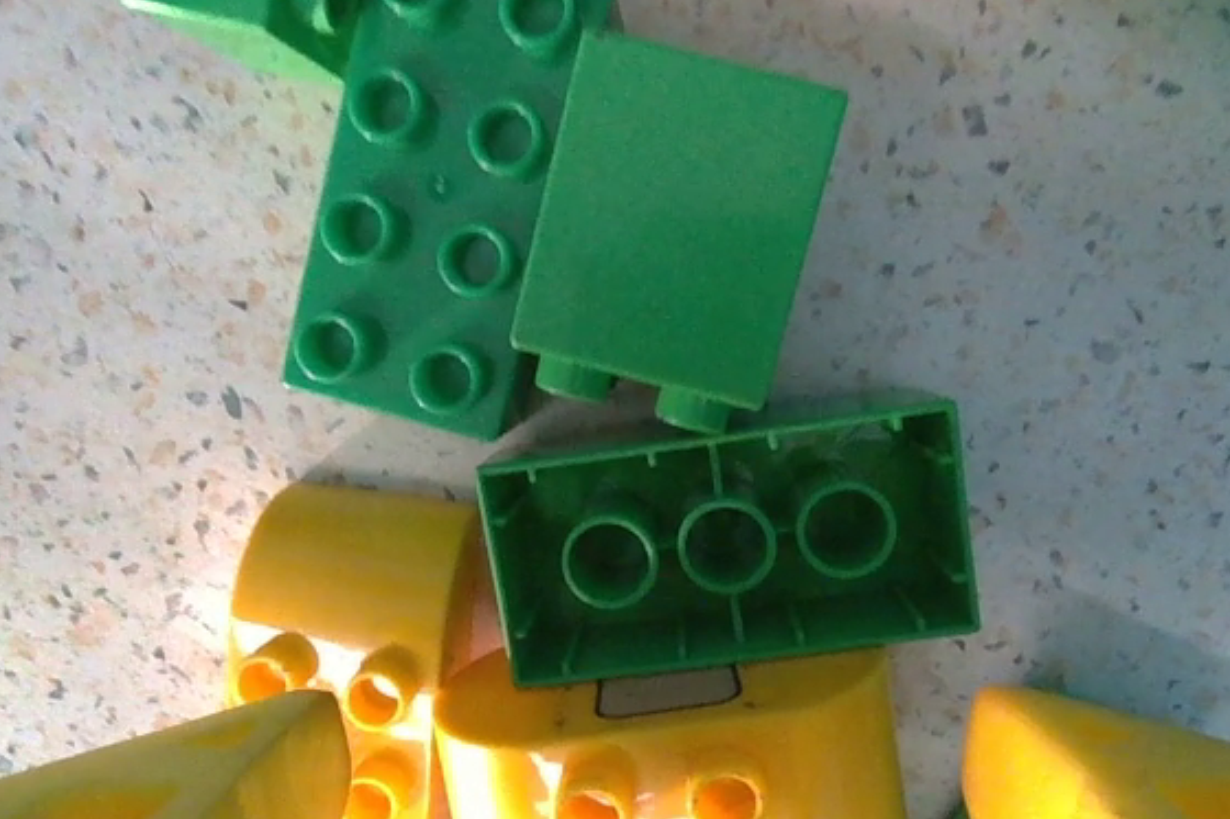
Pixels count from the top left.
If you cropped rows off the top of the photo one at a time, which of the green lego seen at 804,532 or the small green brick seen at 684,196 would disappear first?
the small green brick

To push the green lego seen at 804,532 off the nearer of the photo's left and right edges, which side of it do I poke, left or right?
left

